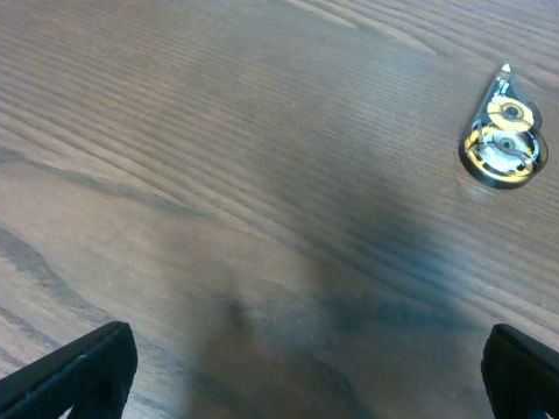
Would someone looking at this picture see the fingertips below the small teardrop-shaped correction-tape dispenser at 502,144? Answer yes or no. Yes.
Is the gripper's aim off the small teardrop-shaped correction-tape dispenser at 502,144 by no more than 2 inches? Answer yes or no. No.
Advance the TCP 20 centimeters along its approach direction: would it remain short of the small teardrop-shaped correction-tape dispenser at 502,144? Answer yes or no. No.
